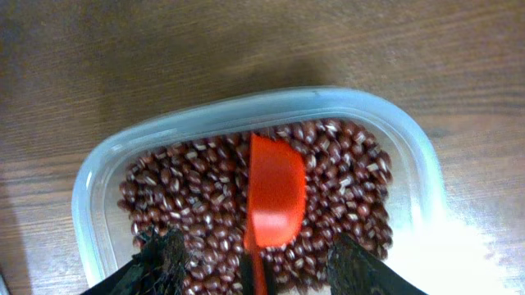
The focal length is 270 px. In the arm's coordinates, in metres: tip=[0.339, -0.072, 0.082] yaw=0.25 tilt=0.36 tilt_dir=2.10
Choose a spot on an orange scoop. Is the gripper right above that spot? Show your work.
Orange scoop: pixel (276, 188)
Spot straight below the gripper: (267, 215)
Offset right in the picture ≈ 0.004 m
Offset up in the picture ≈ 0.012 m
Picture right, in the arm's axes = (cos(yaw), sin(yaw)) = (cos(0.25), sin(0.25)) = (0.969, 0.247)
Picture up, in the arm's axes = (-sin(yaw), cos(yaw)) = (-0.247, 0.969)
Move = offset right × picture right + offset up × picture up = 0.004 × (0.969, 0.247) + 0.012 × (-0.247, 0.969) = (0.001, 0.013) m
New position = tip + move = (0.339, -0.072) + (0.001, 0.013) = (0.340, -0.059) m
Length of the move = √(0.001² + 0.013²) = 0.013 m
Lined up (within 0.02 m)? 0.013 < 0.02, so yes
